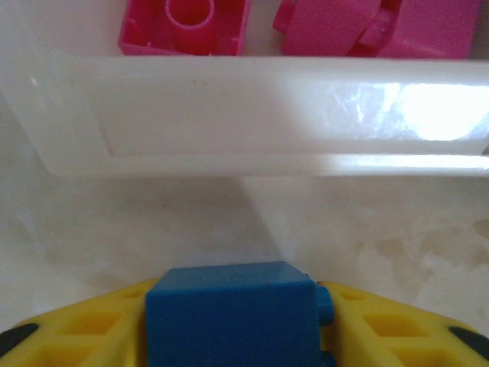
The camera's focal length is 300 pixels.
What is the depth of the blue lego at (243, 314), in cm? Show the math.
Real size ≈ 3.9 cm
Endpoints: (145, 314), (318, 314)
Size in pixels = 318 - 145 = 173 px
Depth = focal length · real size / size in pixels = 300 · 3.9 / 173 = 6.8 cm
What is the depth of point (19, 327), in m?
0.06
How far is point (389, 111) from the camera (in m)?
0.06
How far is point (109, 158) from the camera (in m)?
0.07
